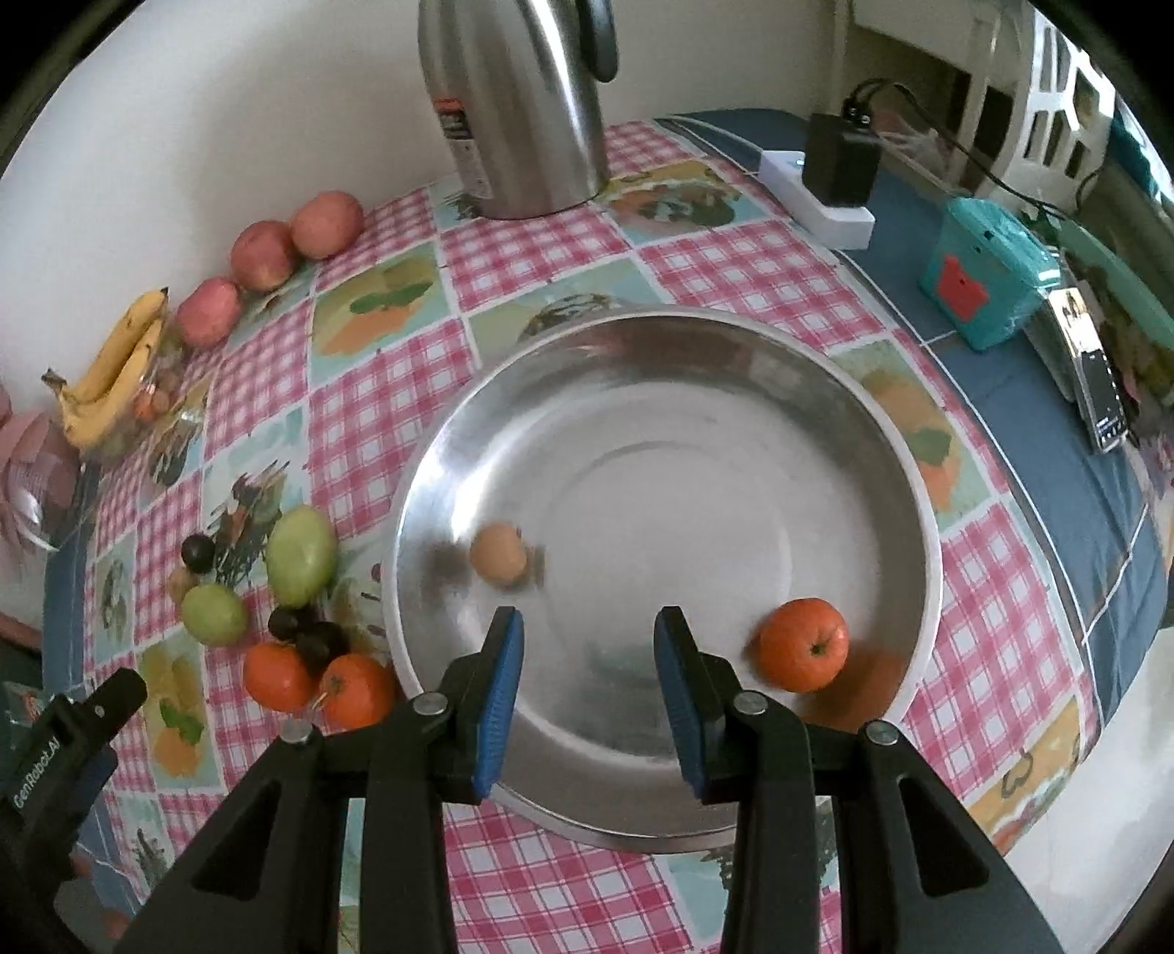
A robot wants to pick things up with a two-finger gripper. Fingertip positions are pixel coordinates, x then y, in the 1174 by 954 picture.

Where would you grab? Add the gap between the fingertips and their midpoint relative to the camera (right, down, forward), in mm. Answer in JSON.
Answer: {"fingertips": [[784, 580], [802, 715]], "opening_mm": 59, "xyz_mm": [87, 59, 166]}

